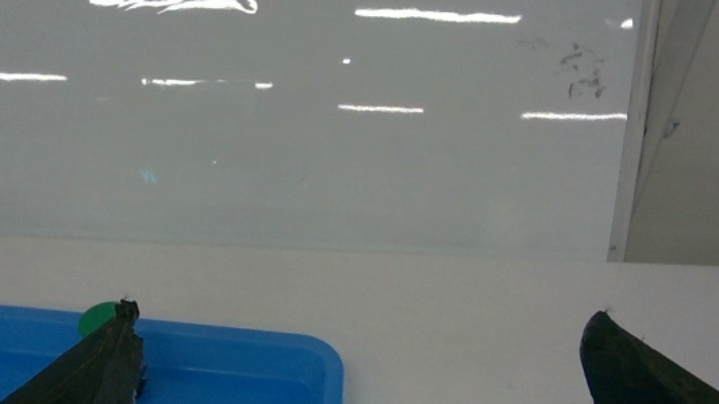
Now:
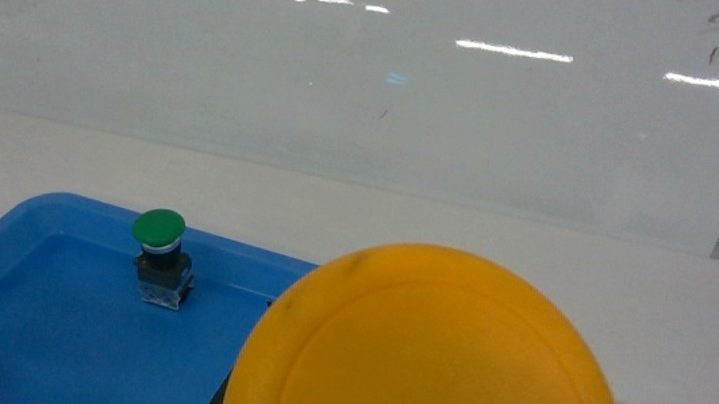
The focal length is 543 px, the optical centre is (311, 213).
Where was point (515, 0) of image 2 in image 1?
[402, 62]
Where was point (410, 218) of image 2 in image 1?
[344, 272]
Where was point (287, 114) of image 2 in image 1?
[208, 191]
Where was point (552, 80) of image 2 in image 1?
[446, 127]
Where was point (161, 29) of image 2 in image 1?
[68, 125]
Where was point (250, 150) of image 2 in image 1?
[176, 232]
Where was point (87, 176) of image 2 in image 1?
[6, 285]
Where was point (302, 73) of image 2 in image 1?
[217, 150]
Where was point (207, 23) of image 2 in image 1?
[116, 114]
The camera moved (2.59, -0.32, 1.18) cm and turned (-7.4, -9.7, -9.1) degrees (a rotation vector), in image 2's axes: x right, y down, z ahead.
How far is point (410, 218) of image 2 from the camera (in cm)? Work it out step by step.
In image 1: (344, 272)
Lens distortion: small
With the camera's turn undone = (344, 272) rotated by (7.4, 9.7, 9.1) degrees = (433, 214)
Shift in x = 433 − 410 = 23 px
Pixels from centre = 433 − 311 = 122 px
Depth = (focal length × move right − pixels from centre × move ahead) ÷ shift = (543 × 2.59 − 122 × 1.18) ÷ 23 = (1406.37 − 143.96) ÷ 23 = 1262.41 ÷ 23 = 54.9 cm
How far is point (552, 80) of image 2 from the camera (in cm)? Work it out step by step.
In image 1: (446, 127)
Lens distortion: small
With the camera's turn undone = (446, 127) rotated by (7.4, 9.7, 9.1) degrees = (573, 78)
Shift in x = 573 − 552 = 21 px
Pixels from centre = 573 − 311 = 262 px
Depth = (focal length × move right − pixels from centre × move ahead) ÷ shift = (543 × 2.59 − 262 × 1.18) ÷ 21 = (1406.37 − 309.16) ÷ 21 = 1097.21 ÷ 21 = 52.2 cm
